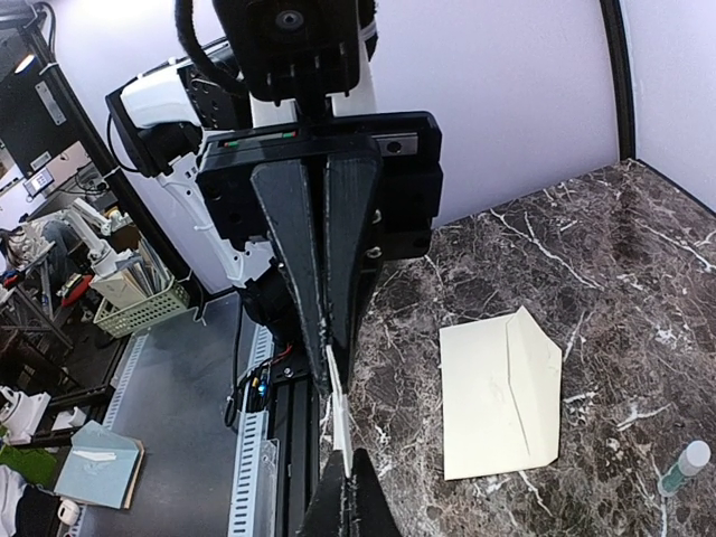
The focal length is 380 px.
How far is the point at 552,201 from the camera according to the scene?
633 millimetres

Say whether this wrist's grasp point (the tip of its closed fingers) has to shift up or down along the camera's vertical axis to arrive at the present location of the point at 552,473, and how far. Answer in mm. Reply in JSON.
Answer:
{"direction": "down", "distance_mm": 154}

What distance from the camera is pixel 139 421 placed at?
0.608 meters

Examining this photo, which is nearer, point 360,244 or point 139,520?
point 360,244

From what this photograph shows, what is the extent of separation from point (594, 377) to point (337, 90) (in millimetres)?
428

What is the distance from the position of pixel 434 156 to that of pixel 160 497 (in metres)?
0.588

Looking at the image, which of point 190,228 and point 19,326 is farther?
point 19,326

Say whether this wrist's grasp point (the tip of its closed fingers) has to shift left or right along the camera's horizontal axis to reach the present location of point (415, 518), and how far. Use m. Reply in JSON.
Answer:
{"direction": "right", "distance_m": 0.070}

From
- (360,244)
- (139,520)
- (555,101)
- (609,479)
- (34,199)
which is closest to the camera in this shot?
(360,244)

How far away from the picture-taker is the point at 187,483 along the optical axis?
0.465 m

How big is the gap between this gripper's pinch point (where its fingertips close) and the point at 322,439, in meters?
0.397

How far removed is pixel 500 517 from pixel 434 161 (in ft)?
1.127

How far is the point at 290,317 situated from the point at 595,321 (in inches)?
17.12

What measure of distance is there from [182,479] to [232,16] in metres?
0.585

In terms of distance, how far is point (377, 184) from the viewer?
13.0 centimetres

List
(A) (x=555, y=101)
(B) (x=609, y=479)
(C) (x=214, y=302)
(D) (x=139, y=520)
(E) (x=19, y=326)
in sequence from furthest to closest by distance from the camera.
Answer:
(E) (x=19, y=326)
(C) (x=214, y=302)
(A) (x=555, y=101)
(D) (x=139, y=520)
(B) (x=609, y=479)

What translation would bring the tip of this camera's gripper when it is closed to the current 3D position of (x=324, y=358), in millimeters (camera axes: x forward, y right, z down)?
(21, -7, -25)

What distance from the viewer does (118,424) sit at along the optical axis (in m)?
0.620

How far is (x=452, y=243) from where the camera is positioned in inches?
25.97

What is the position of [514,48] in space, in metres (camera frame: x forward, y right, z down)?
(0.562, 0.297, -0.393)

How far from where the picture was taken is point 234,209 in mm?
155

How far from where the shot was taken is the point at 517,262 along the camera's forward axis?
0.558m

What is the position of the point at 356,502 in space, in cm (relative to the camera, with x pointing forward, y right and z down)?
(6.8, 0.2, 4.7)

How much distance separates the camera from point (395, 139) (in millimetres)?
148

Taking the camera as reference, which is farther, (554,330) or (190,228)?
(190,228)

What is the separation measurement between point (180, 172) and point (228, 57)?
0.251m

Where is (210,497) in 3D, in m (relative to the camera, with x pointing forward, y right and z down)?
(0.436, -0.186, 0.309)
